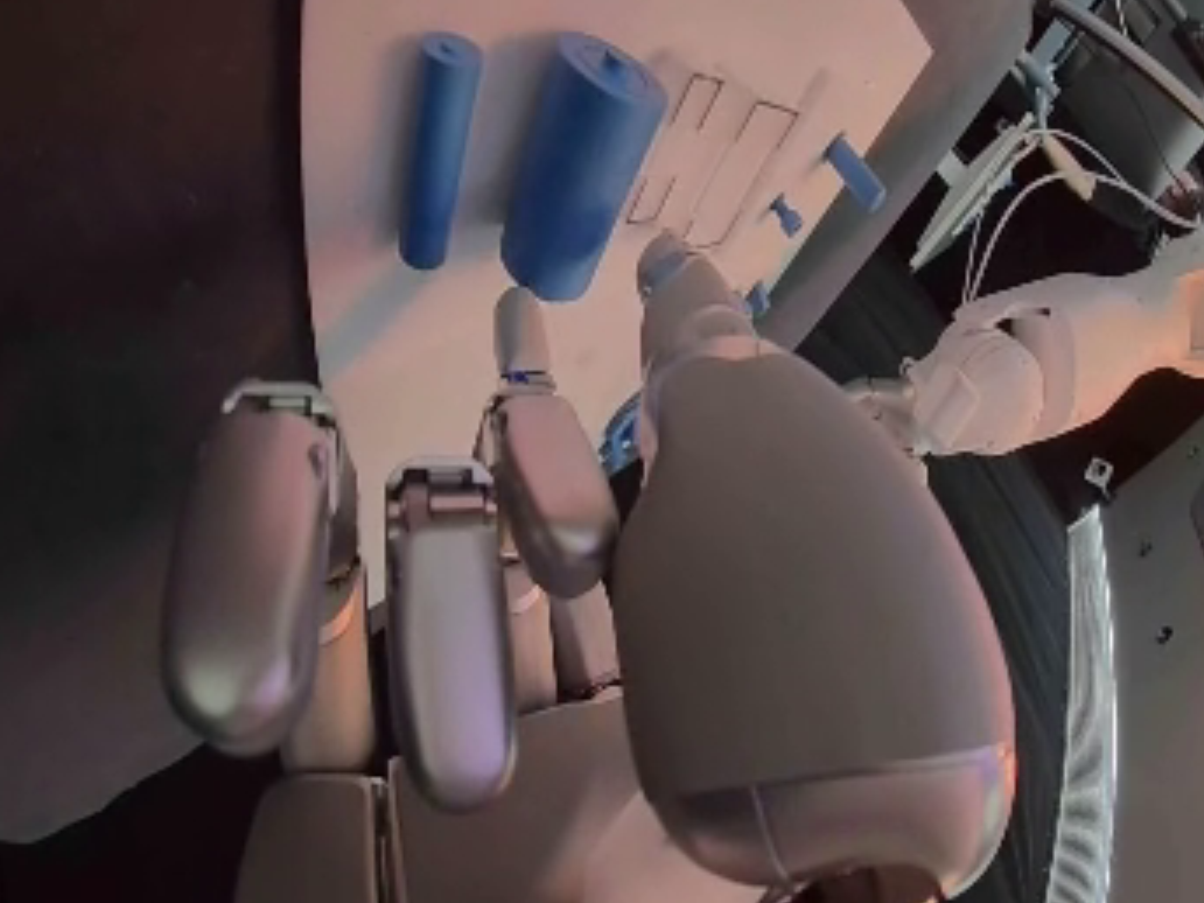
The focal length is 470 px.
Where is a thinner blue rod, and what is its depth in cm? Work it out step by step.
Location: (435, 148)
Edges: (426, 269), (453, 36)
Apparent size = √((453 - 426)² + (269 - 36)²) = 235 px
Physical size ≈ 4.9 cm
Depth = focal length · physical size / apparent size = 470 · 4.9 / 235 = 9.8 cm
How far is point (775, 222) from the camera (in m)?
0.30
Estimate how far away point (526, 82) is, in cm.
11.6
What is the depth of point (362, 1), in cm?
7.4
